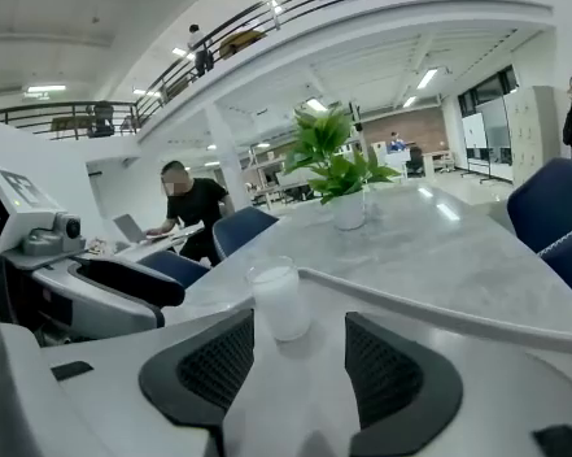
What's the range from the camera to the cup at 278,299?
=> 0.19m.
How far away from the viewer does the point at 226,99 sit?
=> 2.69m.
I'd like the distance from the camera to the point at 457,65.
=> 2.52m.
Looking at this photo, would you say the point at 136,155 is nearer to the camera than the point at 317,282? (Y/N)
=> N.
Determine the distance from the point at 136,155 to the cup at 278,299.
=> 5.02m.
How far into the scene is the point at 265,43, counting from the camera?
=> 1.92m.
